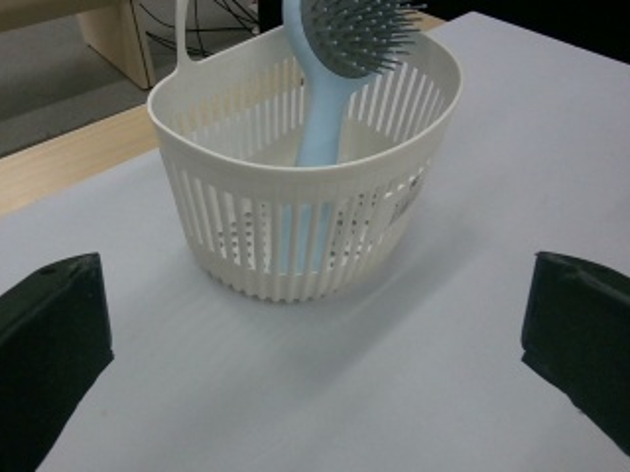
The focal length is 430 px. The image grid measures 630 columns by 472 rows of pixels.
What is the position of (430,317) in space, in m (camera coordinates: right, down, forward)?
(0.062, 0.045, 0.238)

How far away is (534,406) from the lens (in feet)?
0.688

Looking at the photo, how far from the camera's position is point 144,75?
1.630 meters

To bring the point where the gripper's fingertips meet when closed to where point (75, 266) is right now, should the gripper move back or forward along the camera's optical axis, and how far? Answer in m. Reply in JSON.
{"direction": "back", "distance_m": 0.034}

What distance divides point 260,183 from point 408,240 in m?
0.139

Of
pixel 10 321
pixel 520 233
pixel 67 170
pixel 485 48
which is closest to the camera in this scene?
pixel 10 321

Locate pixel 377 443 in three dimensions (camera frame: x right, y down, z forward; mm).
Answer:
(27, 92, 190)

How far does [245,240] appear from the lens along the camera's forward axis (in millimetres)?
201

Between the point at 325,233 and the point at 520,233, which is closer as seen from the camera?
the point at 325,233

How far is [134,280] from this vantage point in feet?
0.781

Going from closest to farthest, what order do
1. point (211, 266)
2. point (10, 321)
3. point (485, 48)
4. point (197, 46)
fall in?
point (10, 321) → point (211, 266) → point (485, 48) → point (197, 46)

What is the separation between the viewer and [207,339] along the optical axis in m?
0.216

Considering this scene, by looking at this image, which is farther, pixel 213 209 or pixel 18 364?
pixel 213 209

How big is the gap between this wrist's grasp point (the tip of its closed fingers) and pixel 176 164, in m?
0.101

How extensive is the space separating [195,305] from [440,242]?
15.5cm

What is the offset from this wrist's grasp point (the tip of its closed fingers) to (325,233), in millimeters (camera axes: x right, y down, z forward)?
(3, -8, 77)

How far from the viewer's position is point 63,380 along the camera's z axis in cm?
7.1

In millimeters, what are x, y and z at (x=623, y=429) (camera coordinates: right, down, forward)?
(43, 27, 64)

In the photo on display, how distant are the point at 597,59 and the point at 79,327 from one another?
1.858ft

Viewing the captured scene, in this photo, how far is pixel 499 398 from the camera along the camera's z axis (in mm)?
210

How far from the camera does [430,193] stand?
308 mm

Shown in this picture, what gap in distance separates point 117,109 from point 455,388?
5.528 feet

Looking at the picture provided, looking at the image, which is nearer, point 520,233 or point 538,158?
point 520,233

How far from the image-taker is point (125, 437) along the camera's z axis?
180mm

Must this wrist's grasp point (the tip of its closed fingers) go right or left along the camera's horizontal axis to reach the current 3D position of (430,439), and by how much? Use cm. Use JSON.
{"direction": "right", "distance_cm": 5.0}

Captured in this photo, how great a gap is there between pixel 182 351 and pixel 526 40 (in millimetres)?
510
